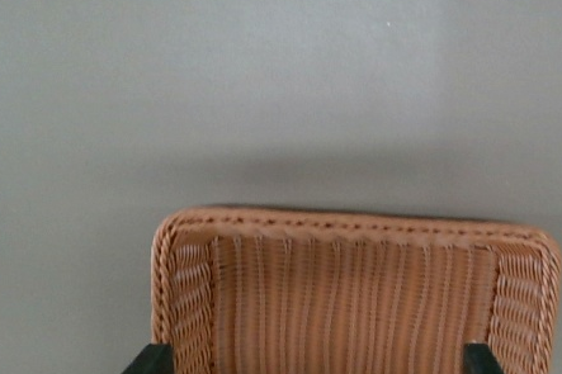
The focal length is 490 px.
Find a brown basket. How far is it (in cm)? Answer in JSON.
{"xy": [319, 327], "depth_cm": 47.4}
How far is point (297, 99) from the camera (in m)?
0.44
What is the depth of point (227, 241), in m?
0.45
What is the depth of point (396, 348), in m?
0.48
